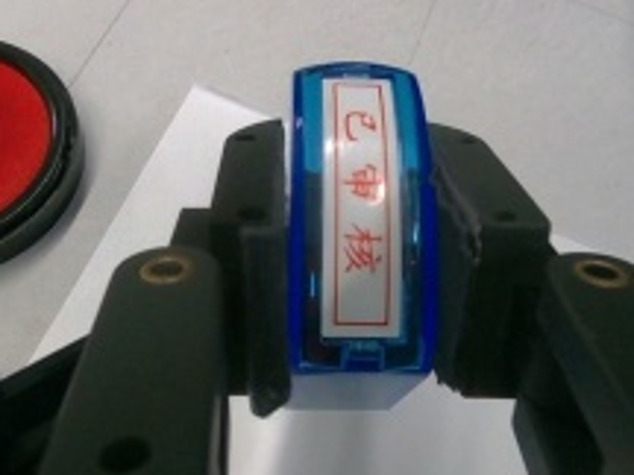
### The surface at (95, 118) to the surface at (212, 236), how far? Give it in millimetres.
Approximately 116 mm.

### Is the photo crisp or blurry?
blurry

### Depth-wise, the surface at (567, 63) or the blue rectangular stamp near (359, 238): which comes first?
The blue rectangular stamp near (359, 238).

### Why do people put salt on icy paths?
to melt the ice

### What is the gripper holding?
a blue stamp

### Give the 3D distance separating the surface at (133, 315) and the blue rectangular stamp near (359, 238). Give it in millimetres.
Approximately 38 mm.

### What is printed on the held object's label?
red Chinese characters and a border

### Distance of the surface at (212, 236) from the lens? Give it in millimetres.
Approximately 86 mm.

